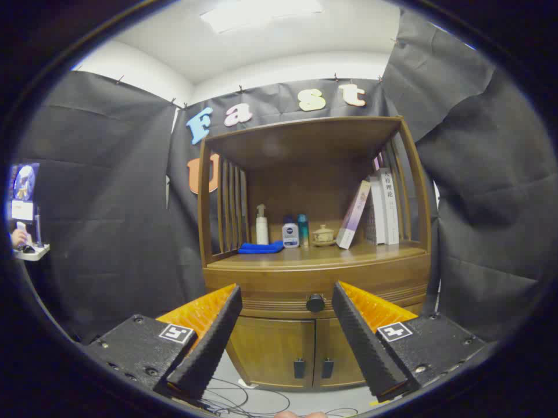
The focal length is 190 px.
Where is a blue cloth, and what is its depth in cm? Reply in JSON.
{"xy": [250, 248], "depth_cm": 61.9}
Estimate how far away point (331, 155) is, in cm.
65.6
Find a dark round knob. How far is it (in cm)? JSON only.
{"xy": [315, 303], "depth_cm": 32.8}
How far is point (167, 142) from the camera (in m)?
1.15
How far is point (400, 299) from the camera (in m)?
0.33
